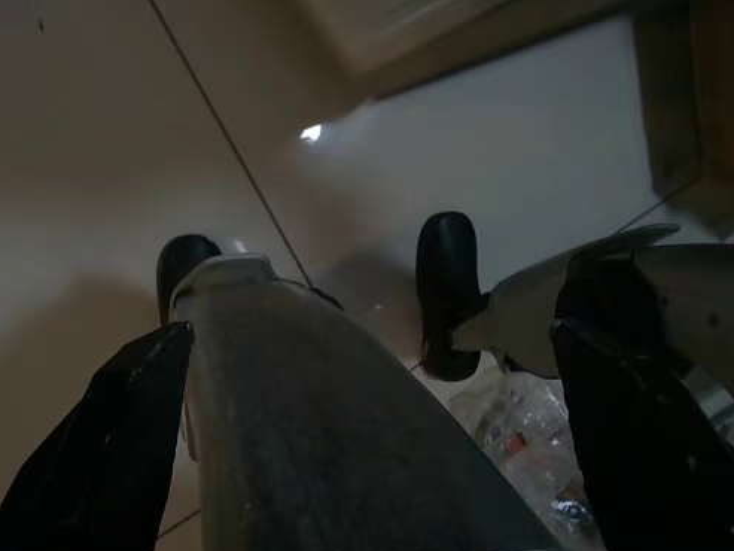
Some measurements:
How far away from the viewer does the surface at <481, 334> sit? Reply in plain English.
Measured from the camera, the surface at <481, 334> is 55.3cm away.
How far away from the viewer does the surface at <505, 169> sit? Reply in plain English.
Measured from the camera, the surface at <505, 169> is 68.2cm away.
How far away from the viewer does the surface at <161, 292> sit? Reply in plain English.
Measured from the camera, the surface at <161, 292> is 53.2cm away.
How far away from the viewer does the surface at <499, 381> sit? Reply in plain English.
Measured from the camera, the surface at <499, 381> is 68.4cm away.
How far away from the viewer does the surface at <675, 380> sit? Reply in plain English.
Measured from the camera, the surface at <675, 380> is 9.0cm away.
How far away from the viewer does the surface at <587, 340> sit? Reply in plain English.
Measured from the camera, the surface at <587, 340> is 10.4cm away.
